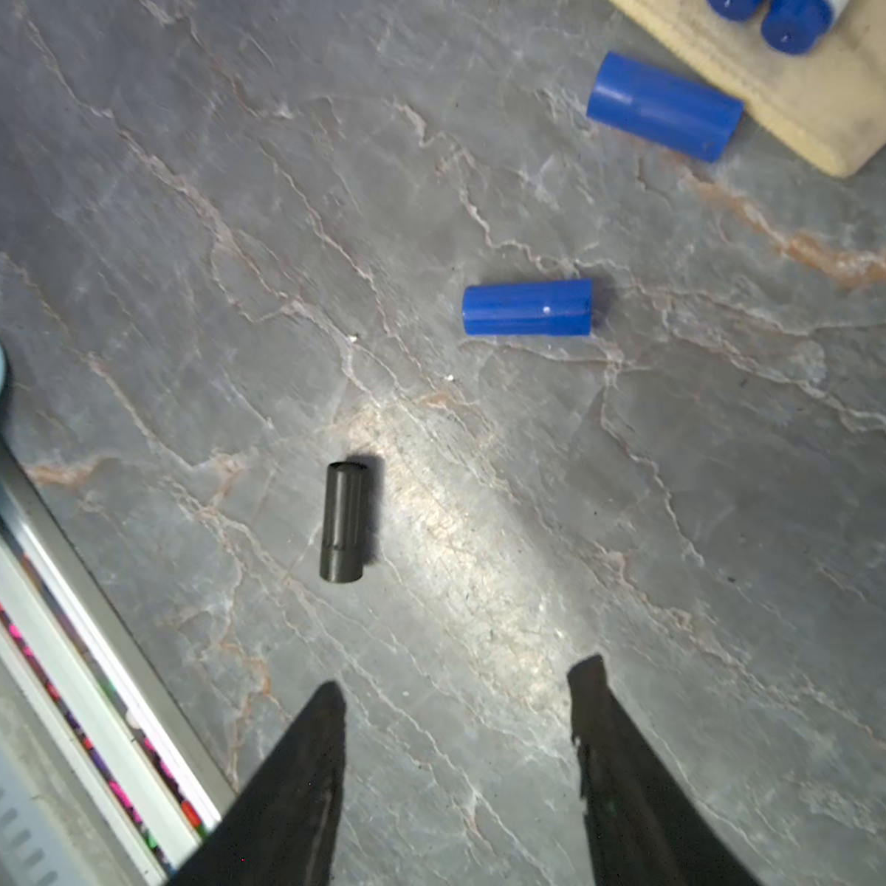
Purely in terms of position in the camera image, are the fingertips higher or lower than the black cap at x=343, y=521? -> lower
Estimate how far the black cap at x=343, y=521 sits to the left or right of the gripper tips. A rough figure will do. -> left: 3 cm
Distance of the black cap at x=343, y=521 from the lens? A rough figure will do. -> approx. 15 cm
